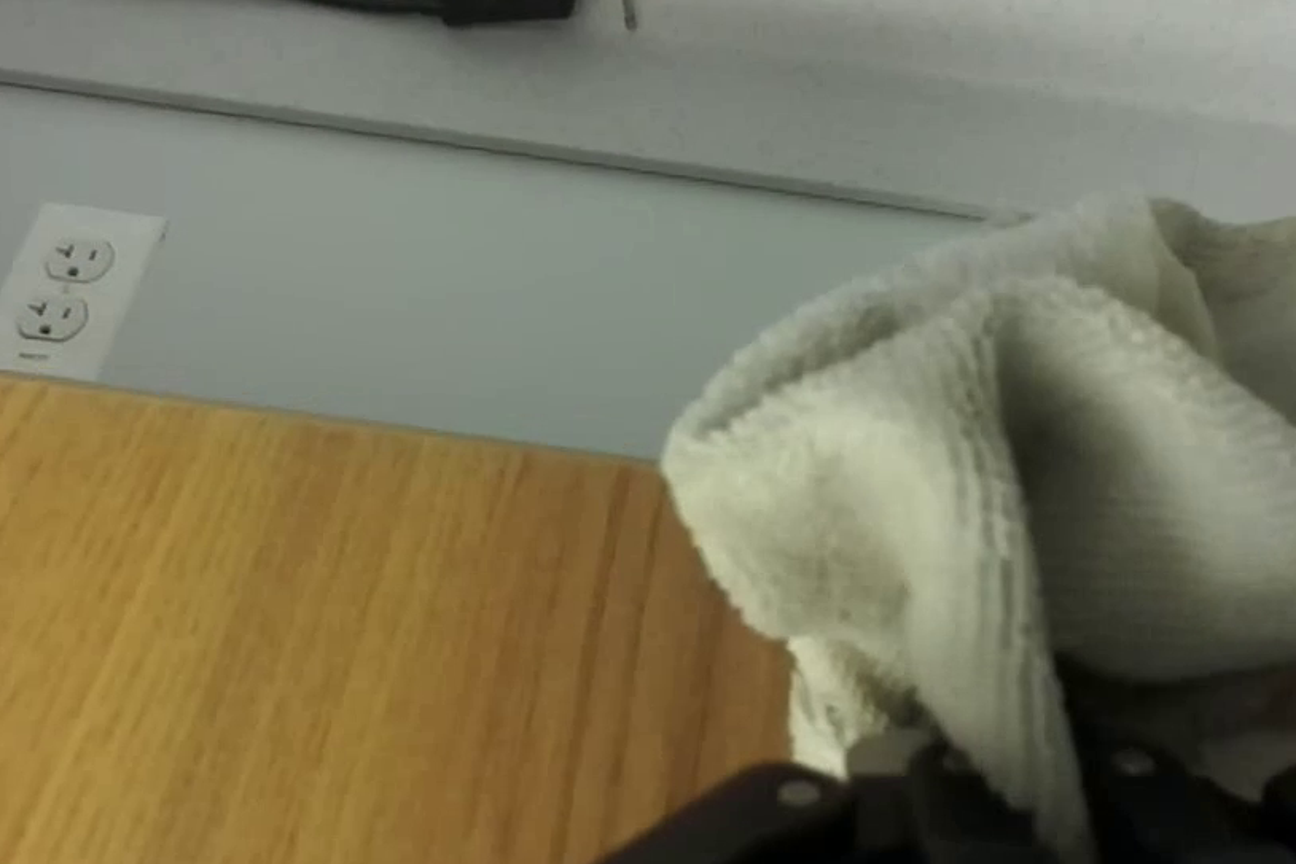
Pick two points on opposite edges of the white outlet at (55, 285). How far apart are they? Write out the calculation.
True size ≈ 7.1 cm
Endpoints: (12, 267), (124, 316)
Size in pixels = √((124 - 12)² + (316 - 267)²) = 122 px
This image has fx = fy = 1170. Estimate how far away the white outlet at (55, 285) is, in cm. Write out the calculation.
Distance from the camera = focal length × true size / size in pixels = 1170 × 7.1 / 122 = 68.1 cm
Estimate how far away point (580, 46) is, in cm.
73.3
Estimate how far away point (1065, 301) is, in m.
0.132
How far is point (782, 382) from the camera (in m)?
0.140
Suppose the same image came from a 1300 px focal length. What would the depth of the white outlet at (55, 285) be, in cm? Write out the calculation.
Distance from the camera = focal length × true size / size in pixels = 1300 × 7.1 / 122 = 75.7 cm
